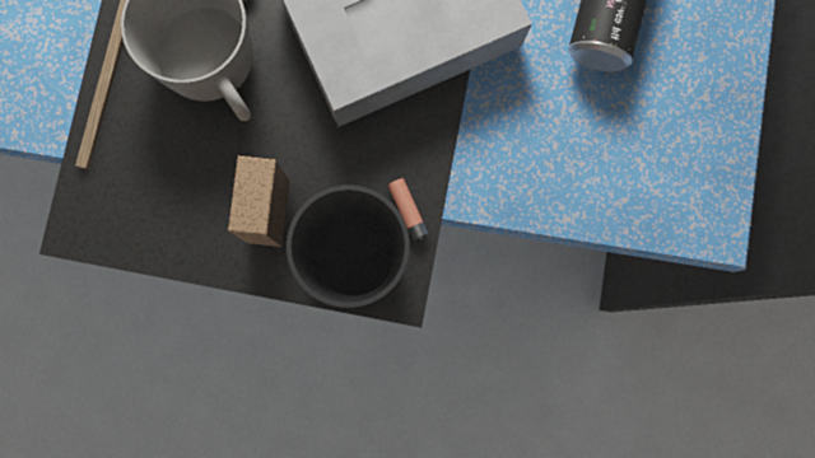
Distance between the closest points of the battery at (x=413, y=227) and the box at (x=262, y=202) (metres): 0.082
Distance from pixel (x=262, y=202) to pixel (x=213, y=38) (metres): 0.182
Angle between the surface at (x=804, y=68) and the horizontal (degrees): 90
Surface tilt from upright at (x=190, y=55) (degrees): 90
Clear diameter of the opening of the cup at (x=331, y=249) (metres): 0.081
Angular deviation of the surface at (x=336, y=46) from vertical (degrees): 90
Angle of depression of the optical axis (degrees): 83
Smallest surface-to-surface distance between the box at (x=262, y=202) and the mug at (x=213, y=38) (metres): 0.038
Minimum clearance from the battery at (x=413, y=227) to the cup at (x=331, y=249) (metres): 0.013
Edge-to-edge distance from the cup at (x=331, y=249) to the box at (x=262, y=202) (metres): 0.017
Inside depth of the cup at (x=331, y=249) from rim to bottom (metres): 0.088
